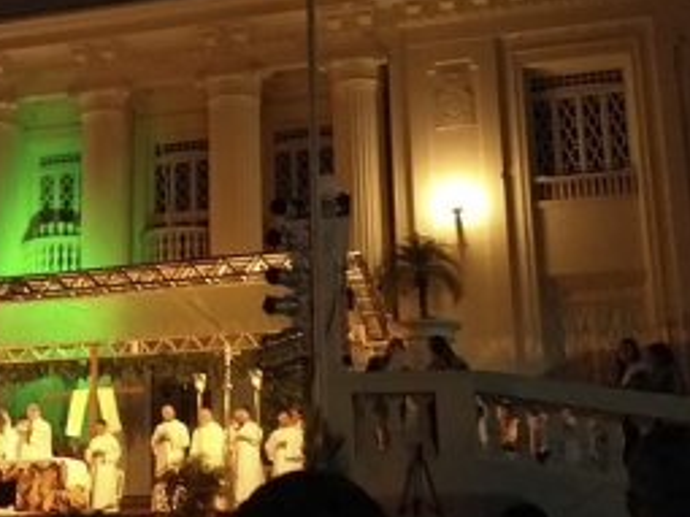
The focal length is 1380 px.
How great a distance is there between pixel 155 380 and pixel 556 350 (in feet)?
20.2

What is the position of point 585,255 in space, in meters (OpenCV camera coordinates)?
(3.50, -0.05, 20.87)

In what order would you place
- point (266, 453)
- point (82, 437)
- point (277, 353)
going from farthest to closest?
point (82, 437), point (266, 453), point (277, 353)

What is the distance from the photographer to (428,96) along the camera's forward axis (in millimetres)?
21675

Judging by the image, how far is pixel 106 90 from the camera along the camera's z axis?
22668 millimetres

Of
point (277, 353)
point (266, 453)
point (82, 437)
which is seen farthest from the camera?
point (82, 437)

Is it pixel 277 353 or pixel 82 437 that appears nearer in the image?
pixel 277 353

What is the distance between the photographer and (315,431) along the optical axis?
12.2 metres

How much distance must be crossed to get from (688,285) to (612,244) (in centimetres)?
126

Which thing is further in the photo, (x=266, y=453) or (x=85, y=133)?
(x=85, y=133)

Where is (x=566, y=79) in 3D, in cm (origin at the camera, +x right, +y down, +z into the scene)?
(341, -278, 2195)

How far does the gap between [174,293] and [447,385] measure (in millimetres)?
7409

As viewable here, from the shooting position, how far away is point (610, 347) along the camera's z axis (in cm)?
2059

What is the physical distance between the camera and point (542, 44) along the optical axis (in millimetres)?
21678

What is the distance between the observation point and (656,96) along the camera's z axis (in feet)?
68.9

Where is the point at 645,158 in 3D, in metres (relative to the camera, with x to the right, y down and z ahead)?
(4.36, -1.48, 20.92)

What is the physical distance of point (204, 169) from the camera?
74.9ft

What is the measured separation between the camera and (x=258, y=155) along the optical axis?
22007mm

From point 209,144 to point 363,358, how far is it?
4.53 metres

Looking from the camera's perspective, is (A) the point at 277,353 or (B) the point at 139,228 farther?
(B) the point at 139,228

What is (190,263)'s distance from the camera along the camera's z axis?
1858 centimetres

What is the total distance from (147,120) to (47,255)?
113 inches

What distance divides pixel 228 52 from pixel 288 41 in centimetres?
101
